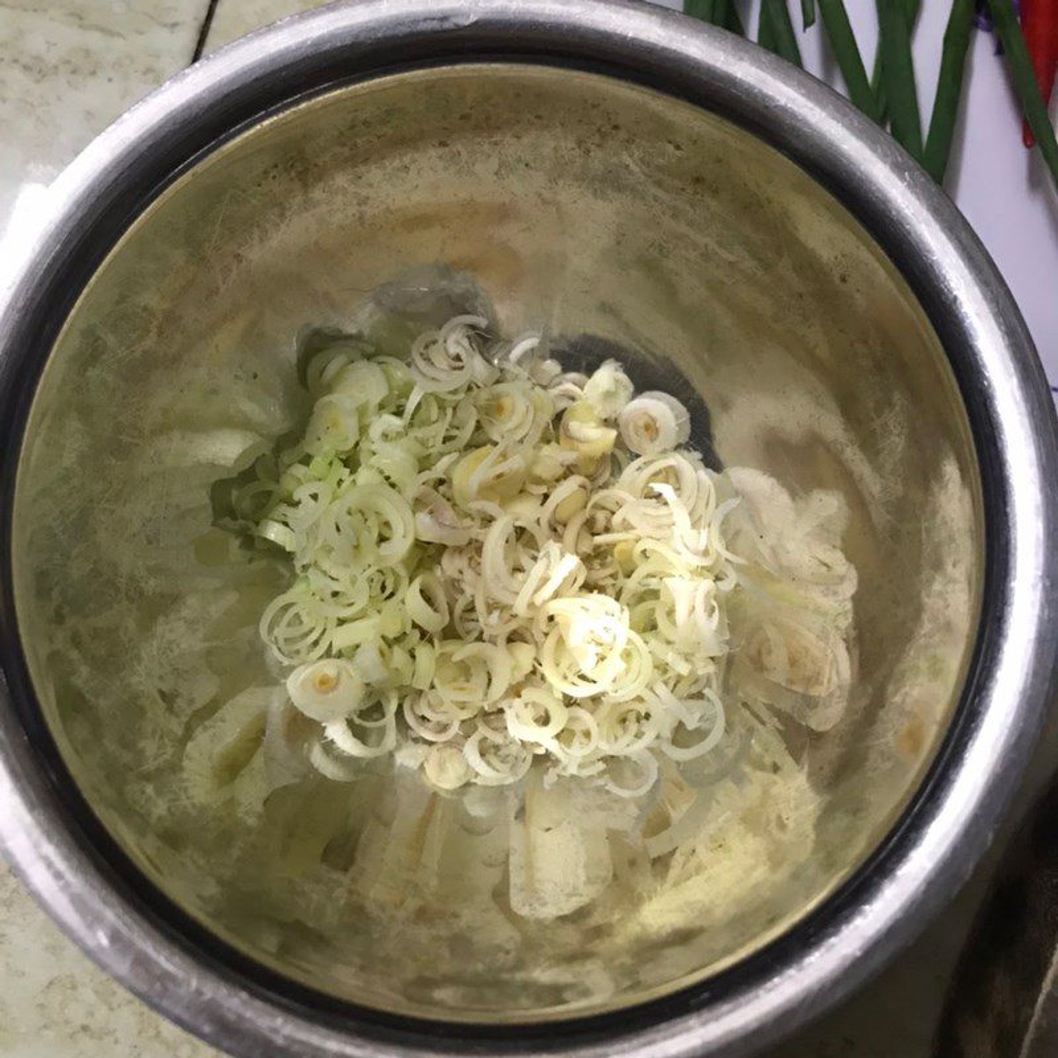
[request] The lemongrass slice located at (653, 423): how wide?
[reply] 1.2 cm
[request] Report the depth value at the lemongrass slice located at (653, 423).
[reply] 30.3 cm
